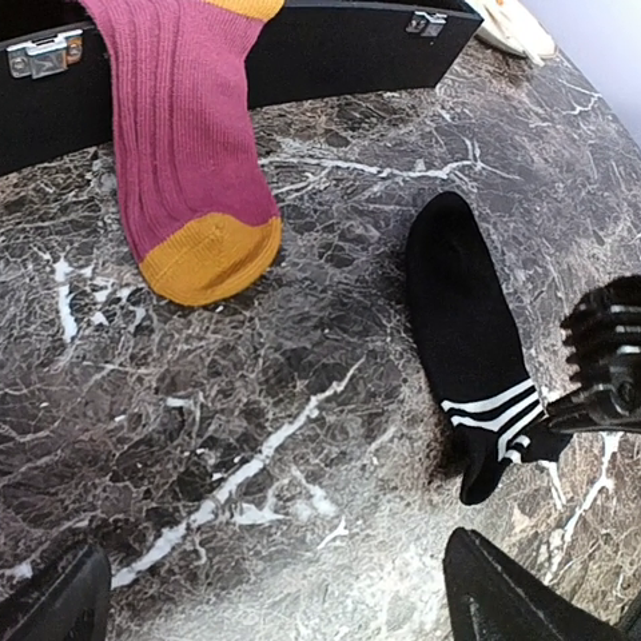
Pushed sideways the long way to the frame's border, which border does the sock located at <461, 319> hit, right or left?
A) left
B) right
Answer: A
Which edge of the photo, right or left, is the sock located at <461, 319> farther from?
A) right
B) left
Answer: B
